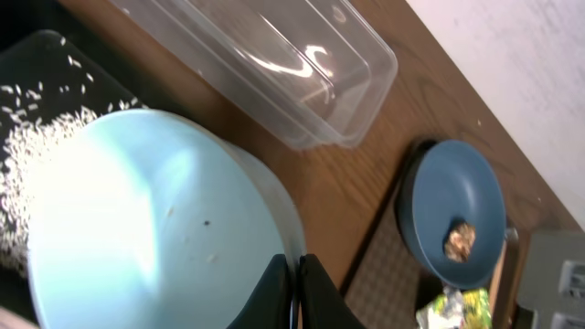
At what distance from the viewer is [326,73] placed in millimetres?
388

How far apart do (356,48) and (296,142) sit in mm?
124

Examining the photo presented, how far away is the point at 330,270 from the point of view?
35.5 centimetres

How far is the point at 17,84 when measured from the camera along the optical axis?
244mm

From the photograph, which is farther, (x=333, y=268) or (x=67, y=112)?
(x=333, y=268)

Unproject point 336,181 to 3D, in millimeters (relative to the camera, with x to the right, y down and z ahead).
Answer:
(53, 21, 377)

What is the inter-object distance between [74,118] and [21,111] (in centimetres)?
3.6

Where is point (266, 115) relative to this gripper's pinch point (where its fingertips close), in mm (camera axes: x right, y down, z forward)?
(-29, -87, 224)

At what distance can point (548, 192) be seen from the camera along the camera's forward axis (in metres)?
0.617

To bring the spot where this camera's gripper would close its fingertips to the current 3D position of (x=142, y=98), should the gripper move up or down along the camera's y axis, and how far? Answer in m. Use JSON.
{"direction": "up", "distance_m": 0.099}

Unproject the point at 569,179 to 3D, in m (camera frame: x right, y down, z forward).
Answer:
(0.547, 0.029, 0.584)

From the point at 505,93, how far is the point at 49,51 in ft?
2.121

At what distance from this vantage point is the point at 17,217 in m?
0.232

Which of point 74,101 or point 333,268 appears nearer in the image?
point 74,101

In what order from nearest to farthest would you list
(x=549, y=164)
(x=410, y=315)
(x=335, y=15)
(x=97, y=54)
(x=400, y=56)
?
1. (x=97, y=54)
2. (x=335, y=15)
3. (x=410, y=315)
4. (x=400, y=56)
5. (x=549, y=164)

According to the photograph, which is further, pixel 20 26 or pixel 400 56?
pixel 400 56

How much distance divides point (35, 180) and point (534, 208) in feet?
2.529

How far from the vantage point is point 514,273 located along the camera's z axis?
19.87 inches

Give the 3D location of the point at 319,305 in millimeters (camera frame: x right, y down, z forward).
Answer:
(5, 29, 62)

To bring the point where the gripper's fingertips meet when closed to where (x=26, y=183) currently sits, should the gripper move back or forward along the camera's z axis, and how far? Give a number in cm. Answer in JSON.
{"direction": "forward", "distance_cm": 14.2}

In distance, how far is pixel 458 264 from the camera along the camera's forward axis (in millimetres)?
429

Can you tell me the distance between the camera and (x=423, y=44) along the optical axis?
0.498 m

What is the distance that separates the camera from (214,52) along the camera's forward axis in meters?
0.254

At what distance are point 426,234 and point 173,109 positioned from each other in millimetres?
373

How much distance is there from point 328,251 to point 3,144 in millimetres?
323

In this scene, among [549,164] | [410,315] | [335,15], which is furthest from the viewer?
[549,164]

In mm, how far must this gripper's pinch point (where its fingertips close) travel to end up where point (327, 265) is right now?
276
